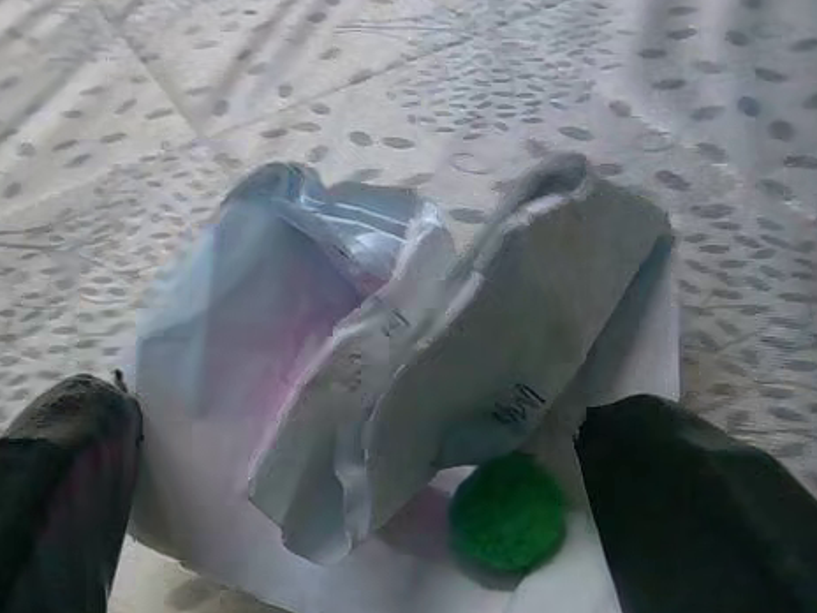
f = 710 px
the crumpled white wrapper z distance from camera:
4.2 in
the small green ball z distance from camera:
3.9 in
required jaw opening for the small green ball:
0.7 in
